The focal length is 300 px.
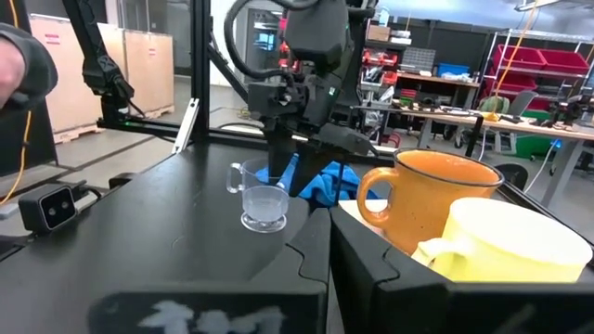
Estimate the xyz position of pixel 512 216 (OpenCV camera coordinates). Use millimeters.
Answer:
(167, 38, 231)

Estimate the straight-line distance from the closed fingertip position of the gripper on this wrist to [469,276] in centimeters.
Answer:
15.8

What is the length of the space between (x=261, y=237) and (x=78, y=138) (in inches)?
126.68

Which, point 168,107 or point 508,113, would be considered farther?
point 168,107

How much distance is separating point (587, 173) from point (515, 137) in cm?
124.1

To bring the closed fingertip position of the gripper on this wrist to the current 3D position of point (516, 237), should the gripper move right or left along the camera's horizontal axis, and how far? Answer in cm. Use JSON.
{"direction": "right", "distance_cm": 13.9}

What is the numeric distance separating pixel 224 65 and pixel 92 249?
485 mm

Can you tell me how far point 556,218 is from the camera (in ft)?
1.683

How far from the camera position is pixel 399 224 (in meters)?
0.325

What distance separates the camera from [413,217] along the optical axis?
310mm

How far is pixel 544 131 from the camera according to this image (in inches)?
79.40

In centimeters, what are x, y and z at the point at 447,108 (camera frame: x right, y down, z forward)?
(119.9, -47.8, 238.7)

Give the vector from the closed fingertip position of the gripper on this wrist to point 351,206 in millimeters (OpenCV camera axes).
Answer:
(64, 36, 310)

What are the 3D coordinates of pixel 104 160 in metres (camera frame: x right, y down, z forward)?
(-1.628, -0.064, 2.494)

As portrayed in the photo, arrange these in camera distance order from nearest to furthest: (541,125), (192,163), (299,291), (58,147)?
(299,291) → (192,163) → (541,125) → (58,147)

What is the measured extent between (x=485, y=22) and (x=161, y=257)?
475.8 centimetres

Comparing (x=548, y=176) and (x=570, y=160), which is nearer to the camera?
(x=570, y=160)

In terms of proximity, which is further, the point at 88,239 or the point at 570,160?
the point at 570,160

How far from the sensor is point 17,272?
0.294 metres

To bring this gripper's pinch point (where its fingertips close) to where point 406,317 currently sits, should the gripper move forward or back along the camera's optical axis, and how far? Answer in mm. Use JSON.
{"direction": "back", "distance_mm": 64}

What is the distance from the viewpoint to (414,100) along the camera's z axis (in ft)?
8.071

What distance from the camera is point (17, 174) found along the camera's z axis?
1.929m

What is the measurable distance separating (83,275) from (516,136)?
12.737 ft

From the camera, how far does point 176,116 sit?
146.13 inches

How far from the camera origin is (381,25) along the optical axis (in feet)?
7.014

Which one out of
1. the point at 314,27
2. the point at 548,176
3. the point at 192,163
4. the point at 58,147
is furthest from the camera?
the point at 548,176

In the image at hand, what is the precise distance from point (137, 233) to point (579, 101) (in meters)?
3.064
